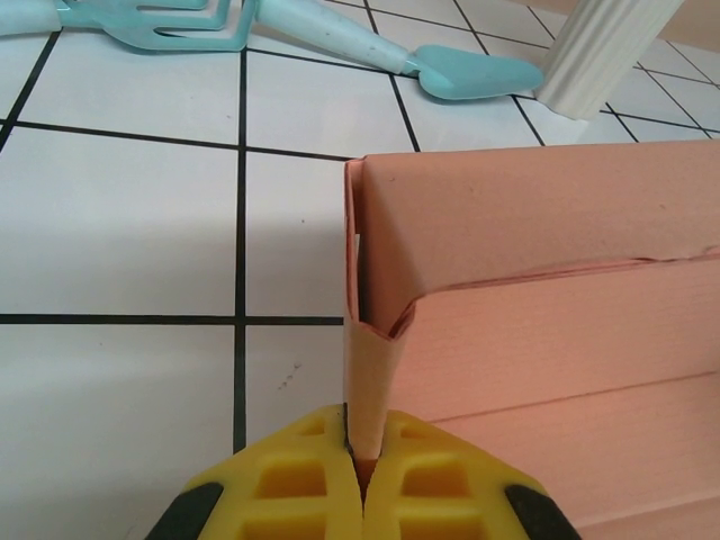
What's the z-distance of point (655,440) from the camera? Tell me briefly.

16.4 cm from the camera.

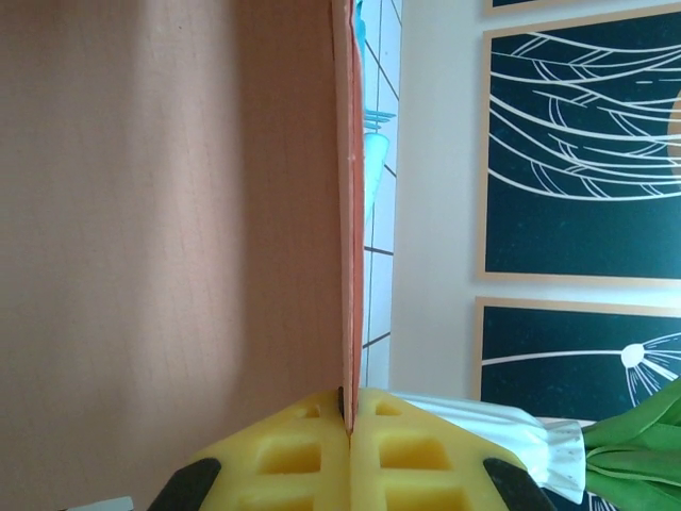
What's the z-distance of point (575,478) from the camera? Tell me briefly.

26.9 cm from the camera.

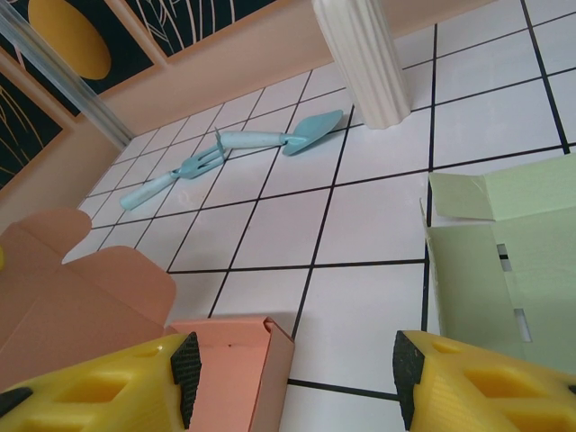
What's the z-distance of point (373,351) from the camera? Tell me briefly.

24.4 cm from the camera.

